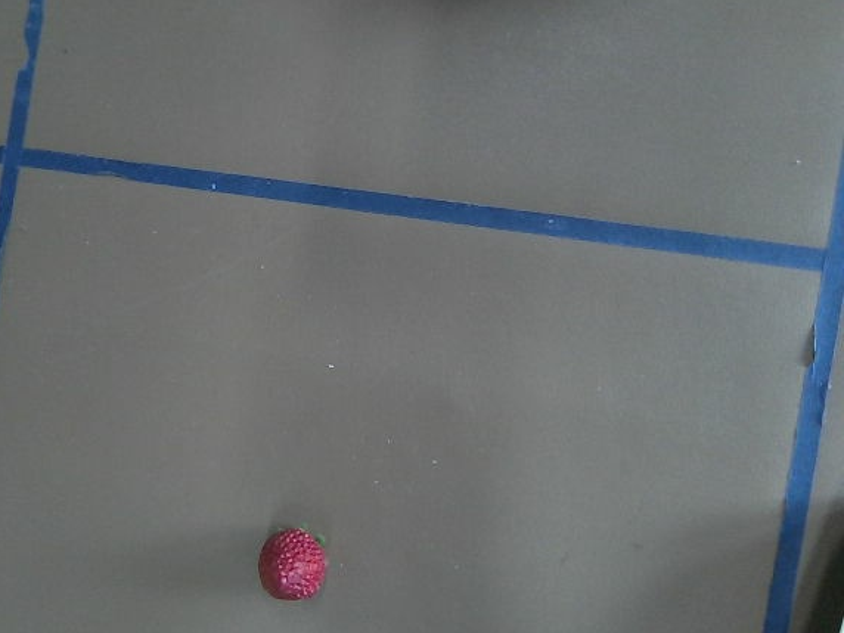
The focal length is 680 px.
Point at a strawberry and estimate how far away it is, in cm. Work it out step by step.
Location: (291, 564)
Edges: (292, 528), (292, 599)
Span in the image = 599 - 528 = 71 px
Actual span ≈ 3.1 cm
Distance from the camera = focal length · actual span / span in the image = 680 · 3.1 / 71 = 29.7 cm
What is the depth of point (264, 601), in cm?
33.3
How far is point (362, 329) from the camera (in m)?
0.328
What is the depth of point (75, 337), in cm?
35.1
